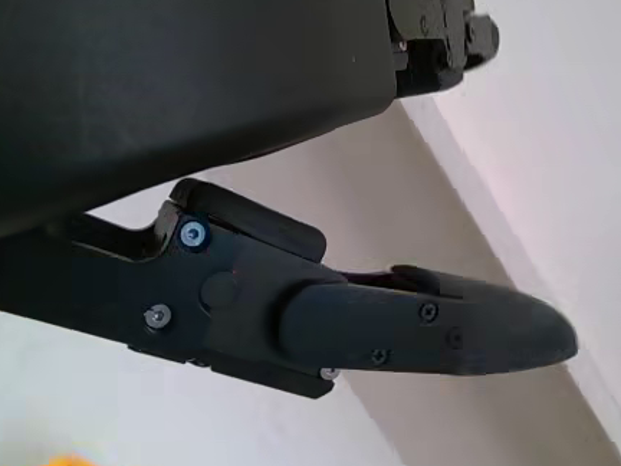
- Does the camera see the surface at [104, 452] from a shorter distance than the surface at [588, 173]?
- Yes.
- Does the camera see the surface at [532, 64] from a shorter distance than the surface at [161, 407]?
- No.
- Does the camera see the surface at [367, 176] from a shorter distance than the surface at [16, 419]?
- No.
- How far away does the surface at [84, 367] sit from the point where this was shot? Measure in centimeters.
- About 32.2 centimeters.
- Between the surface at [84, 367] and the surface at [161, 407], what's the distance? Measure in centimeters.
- About 5.9 centimeters.
